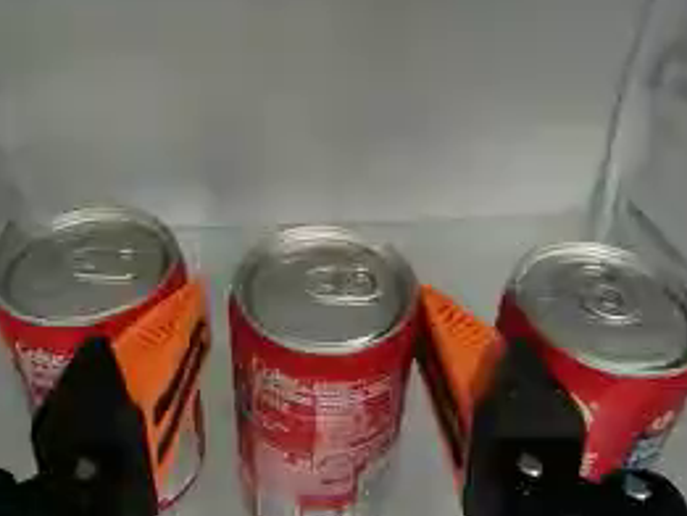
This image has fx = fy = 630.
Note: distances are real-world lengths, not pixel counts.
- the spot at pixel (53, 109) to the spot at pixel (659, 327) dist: 0.314 m.
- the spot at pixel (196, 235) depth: 0.397 m.
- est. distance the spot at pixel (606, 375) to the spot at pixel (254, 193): 0.262 m.
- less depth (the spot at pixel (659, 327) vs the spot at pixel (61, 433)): The spot at pixel (61, 433).
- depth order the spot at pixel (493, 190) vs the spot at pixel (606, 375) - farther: The spot at pixel (493, 190).
